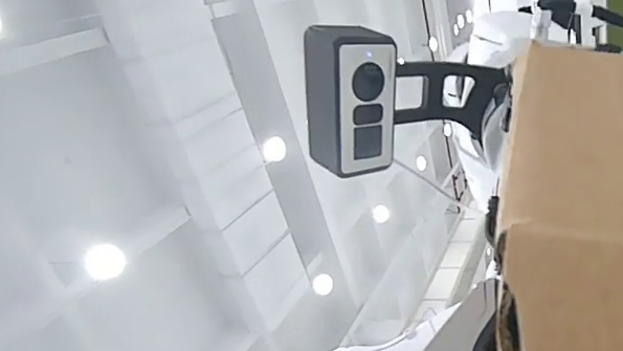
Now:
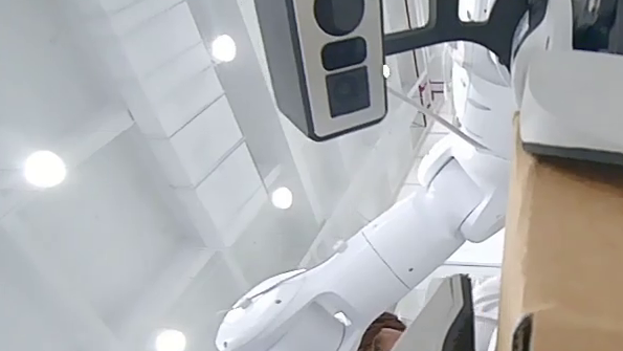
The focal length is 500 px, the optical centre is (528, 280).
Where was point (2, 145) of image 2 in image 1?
[68, 240]
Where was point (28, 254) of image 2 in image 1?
[85, 341]
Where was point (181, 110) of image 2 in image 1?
[234, 205]
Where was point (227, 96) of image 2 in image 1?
[276, 192]
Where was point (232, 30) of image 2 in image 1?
[283, 133]
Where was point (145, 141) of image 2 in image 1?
[199, 235]
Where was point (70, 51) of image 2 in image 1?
[137, 155]
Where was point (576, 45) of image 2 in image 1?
hidden
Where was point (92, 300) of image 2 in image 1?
out of view
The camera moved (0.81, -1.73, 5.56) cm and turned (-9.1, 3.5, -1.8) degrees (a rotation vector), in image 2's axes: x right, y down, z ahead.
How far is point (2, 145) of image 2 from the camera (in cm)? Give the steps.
In image 1: (68, 240)
Lens distortion: too large to triangulate
Estimated depth: about 299.9 cm
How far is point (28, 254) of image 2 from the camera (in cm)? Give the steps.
In image 1: (85, 341)
Lens distortion: too large to triangulate
Estimated depth: about 316.9 cm
